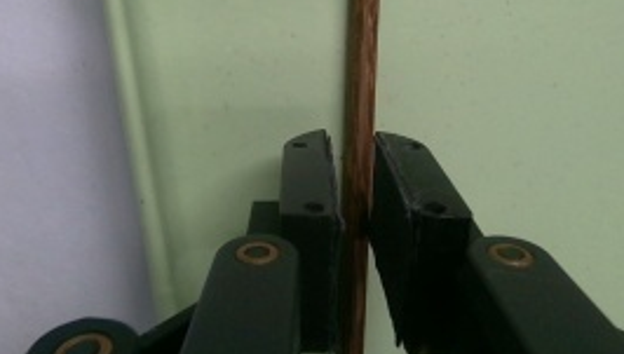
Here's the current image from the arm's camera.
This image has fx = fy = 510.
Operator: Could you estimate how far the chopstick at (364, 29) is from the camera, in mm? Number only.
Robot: 117
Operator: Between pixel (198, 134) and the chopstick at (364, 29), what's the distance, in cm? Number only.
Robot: 5
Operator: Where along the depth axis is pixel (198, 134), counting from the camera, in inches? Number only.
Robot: 4
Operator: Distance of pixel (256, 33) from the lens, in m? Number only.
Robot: 0.11
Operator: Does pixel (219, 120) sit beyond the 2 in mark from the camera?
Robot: Yes
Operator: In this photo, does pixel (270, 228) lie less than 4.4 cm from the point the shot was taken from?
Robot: No
